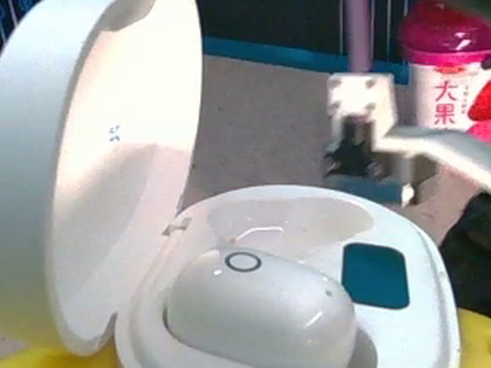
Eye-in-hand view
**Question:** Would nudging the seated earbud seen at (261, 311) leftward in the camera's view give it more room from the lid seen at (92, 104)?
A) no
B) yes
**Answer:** A)

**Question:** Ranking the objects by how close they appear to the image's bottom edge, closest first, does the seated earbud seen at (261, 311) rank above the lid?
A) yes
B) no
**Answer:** A)

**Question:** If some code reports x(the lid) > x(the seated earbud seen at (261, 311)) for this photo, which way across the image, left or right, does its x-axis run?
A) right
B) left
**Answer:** B)

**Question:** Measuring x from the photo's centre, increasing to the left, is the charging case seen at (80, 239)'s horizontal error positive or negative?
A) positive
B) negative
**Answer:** A)

